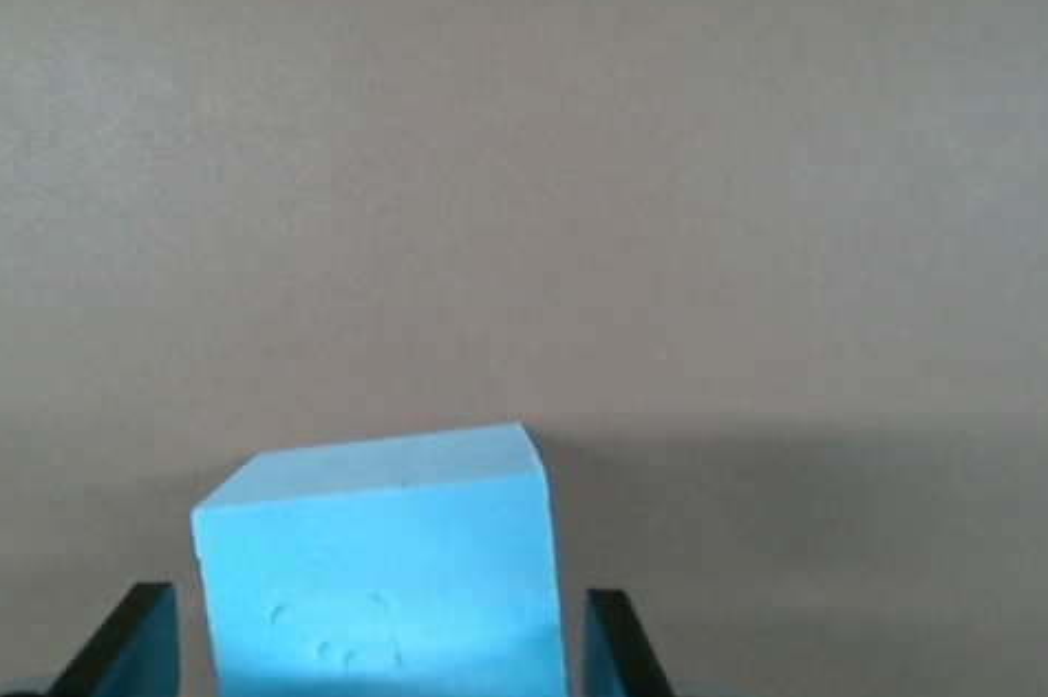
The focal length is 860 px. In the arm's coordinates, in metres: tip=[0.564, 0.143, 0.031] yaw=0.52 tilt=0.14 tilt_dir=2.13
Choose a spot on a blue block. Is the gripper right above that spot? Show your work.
Blue block: at (382, 636)
Where the gripper would land: (386, 620)
Error right in the image: about 0.001 m
Error up in the image: about 0.006 m
Image right, in the arm's axes = (cos(yaw), sin(yaw)) = (cos(0.52), sin(0.52)) = (0.868, 0.497)
Image up, in the arm's axes = (-sin(yaw), cos(yaw)) = (-0.497, 0.868)
Move = error right * image right + error up * image up = 0.001 * (0.868, 0.497) + 0.006 * (-0.497, 0.868) = (-0.002, 0.006) m
Goal = tip + move = (0.564, 0.143) + (-0.002, 0.006) = (0.562, 0.149) m
Distance to move = sqrt((-0.002)^2 + 0.006^2) = 0.006 m
Lined up (within 0.02 m)? 0.006 < 0.02, so yes
